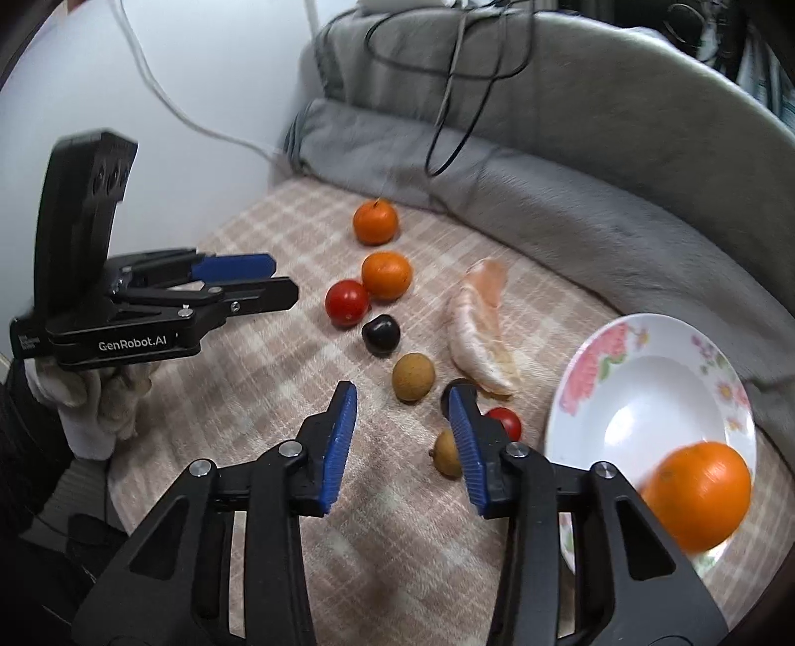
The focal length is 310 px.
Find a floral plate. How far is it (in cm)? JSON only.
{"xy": [646, 378], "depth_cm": 14.7}
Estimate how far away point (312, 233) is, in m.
0.288
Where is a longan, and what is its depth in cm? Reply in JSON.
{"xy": [413, 376], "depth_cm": 16.8}
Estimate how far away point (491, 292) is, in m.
0.203
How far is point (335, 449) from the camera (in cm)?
8.3
